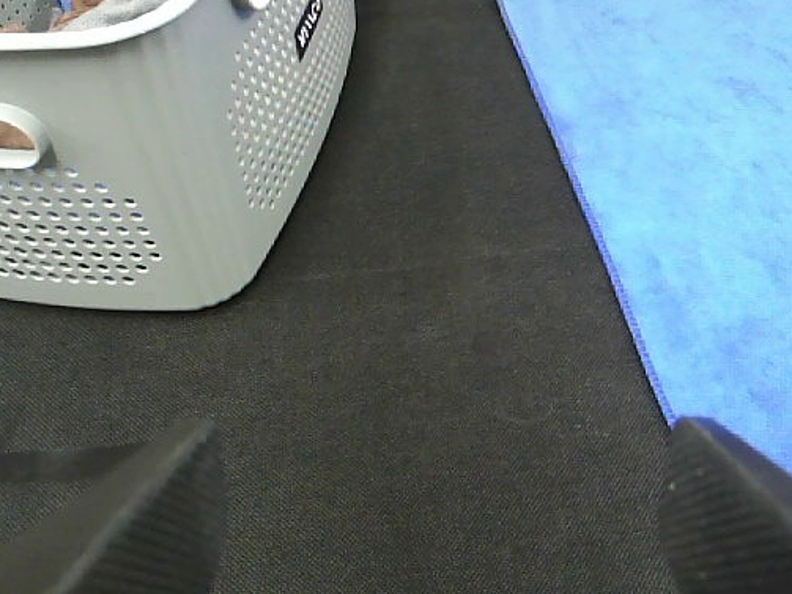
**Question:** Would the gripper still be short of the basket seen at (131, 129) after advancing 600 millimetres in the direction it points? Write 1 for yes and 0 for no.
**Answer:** 0

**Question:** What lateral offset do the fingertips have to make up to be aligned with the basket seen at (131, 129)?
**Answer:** Left by 132 millimetres

